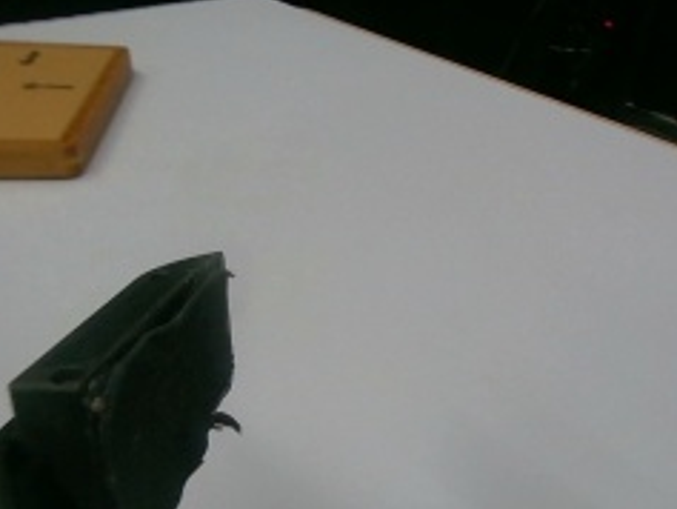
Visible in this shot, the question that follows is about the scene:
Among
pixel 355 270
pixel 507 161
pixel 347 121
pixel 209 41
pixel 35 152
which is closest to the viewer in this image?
pixel 355 270

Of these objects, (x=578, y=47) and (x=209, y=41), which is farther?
(x=578, y=47)

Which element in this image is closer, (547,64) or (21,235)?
(21,235)

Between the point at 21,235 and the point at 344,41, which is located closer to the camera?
the point at 21,235

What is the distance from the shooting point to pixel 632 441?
0.220 metres

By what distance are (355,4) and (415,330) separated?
1665 mm

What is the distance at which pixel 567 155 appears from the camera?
42.0cm

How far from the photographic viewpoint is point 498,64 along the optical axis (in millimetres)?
1842

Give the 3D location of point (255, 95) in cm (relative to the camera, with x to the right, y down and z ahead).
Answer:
(-6.0, -11.9, 47.9)

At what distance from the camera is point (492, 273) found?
0.305 metres

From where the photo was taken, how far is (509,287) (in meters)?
0.296

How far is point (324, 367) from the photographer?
0.825 ft

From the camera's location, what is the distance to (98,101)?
411 mm

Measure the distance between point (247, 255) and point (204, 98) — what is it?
0.203m

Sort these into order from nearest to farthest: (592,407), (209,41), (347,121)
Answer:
(592,407) → (347,121) → (209,41)

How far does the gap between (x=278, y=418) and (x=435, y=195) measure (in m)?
0.185

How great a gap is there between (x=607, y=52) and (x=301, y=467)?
6.884 ft

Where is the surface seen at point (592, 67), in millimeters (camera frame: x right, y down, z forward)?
(847, -625, 1980)

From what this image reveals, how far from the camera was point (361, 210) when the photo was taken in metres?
0.350

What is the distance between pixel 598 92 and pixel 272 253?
6.348 ft

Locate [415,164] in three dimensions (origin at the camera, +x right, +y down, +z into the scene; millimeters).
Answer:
(51, -58, 399)

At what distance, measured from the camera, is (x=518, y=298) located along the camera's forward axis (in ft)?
0.946

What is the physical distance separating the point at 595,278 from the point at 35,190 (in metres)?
0.300
